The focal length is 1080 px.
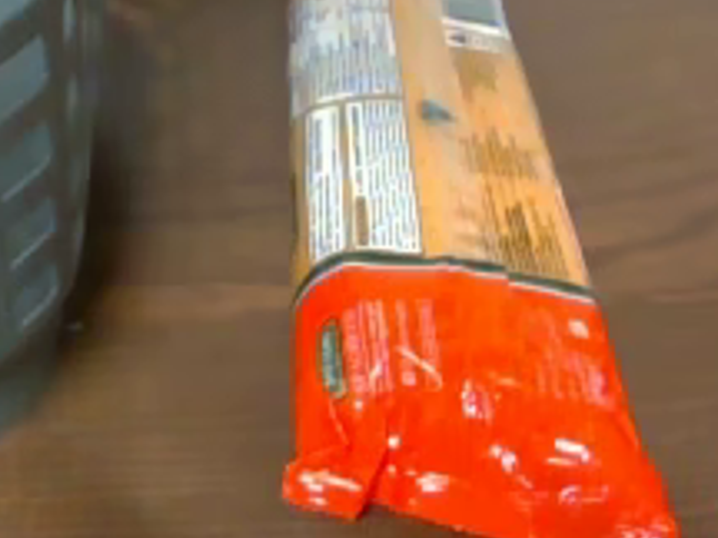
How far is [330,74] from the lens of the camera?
0.376m

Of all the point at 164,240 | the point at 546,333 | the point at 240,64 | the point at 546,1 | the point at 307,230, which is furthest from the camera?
the point at 546,1

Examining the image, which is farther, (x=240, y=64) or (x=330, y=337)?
(x=240, y=64)

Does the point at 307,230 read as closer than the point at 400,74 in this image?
Yes

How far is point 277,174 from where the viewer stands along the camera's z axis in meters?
0.386

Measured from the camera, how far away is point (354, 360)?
11.01 inches

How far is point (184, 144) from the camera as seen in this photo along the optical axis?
397mm

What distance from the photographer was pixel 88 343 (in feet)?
1.065

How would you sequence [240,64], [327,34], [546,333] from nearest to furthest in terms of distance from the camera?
[546,333] → [327,34] → [240,64]

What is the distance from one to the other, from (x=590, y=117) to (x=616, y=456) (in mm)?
177

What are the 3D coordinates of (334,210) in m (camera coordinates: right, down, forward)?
(-0.008, -0.017, 0.322)

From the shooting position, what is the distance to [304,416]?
0.942 feet

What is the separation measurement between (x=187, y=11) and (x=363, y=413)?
25.3 cm

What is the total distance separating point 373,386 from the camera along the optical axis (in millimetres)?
275

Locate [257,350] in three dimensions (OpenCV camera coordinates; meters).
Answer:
(-0.031, 0.024, 0.328)

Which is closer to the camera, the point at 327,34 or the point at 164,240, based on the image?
the point at 164,240

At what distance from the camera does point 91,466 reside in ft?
0.964

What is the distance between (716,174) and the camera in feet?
1.296

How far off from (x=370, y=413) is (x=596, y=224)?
0.441 ft

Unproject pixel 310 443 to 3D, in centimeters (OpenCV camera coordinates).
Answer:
(-1.3, 4.4, 28.2)

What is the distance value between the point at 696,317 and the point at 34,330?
0.196 meters

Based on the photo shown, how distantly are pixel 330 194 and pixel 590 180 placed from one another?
107 mm

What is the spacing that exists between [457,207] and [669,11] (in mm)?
200
